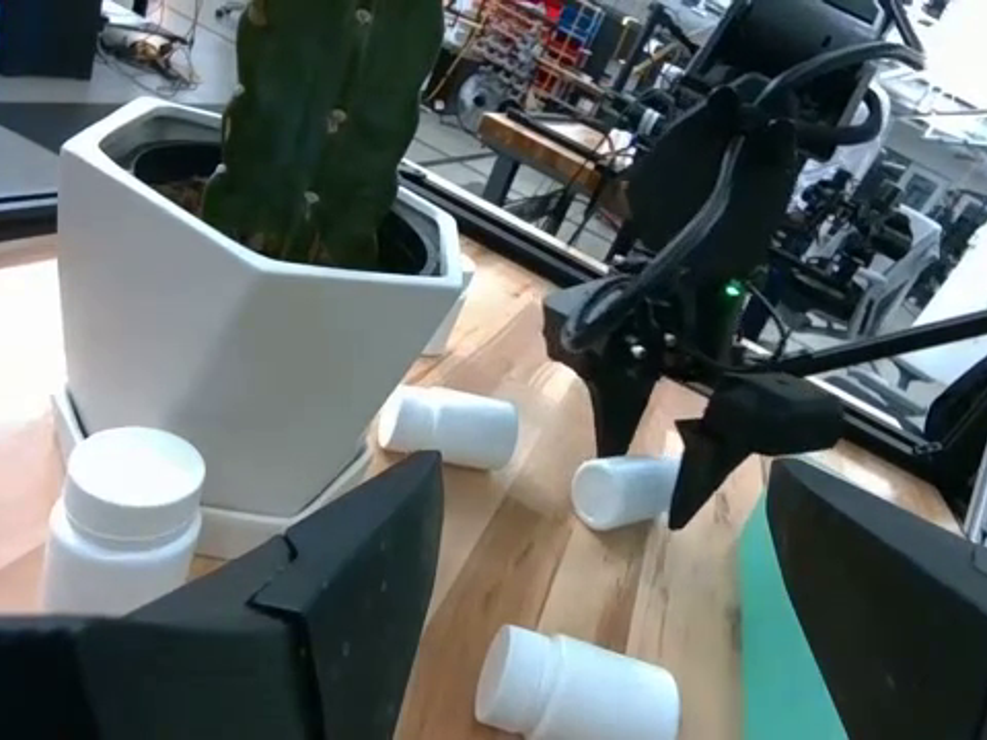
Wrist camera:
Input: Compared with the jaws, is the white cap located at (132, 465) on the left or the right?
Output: left
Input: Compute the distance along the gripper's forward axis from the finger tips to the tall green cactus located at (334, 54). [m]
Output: 0.126
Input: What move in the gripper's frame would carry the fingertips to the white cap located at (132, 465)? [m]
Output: left 0.135, down 0.036, forward 0.076
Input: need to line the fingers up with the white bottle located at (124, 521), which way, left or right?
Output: left
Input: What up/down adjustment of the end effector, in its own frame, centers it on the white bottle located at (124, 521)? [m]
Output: down 0.046
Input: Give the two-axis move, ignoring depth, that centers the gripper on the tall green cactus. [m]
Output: left 0.078, up 0.079
